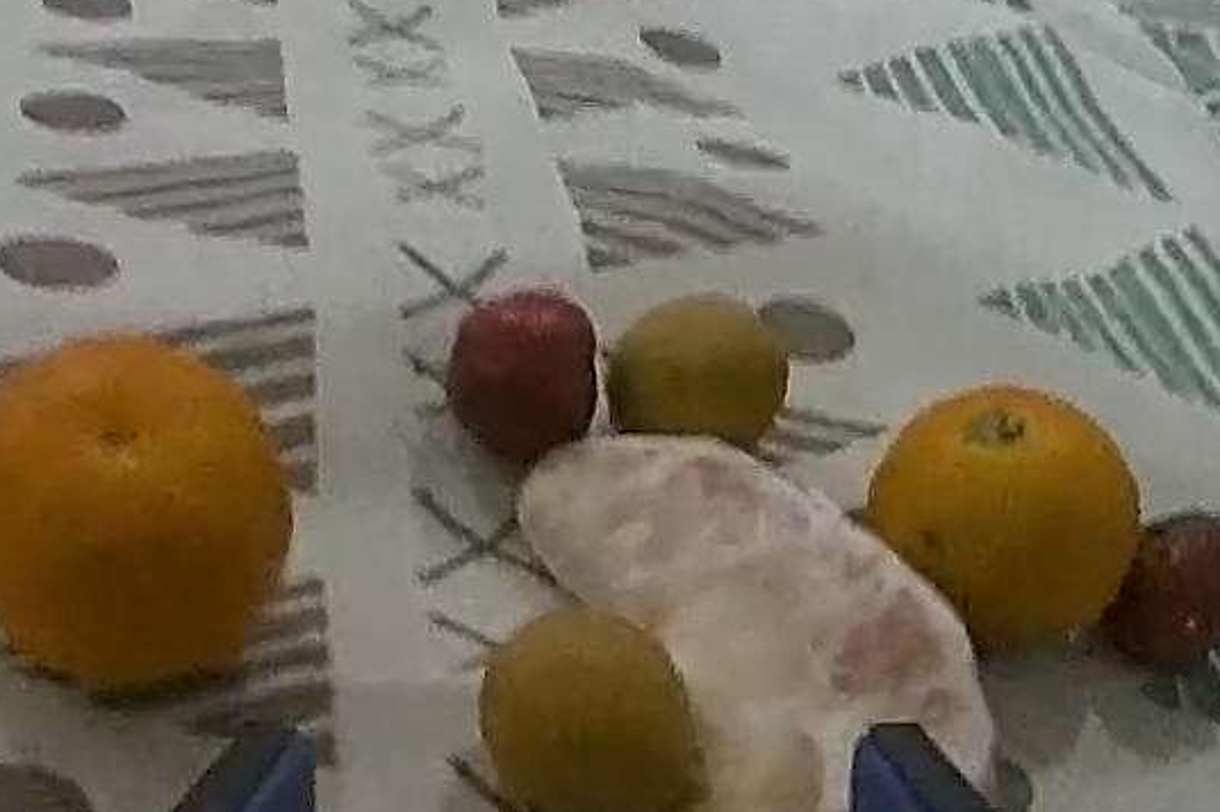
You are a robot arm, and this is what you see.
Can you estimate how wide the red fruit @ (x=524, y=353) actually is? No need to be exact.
2 centimetres
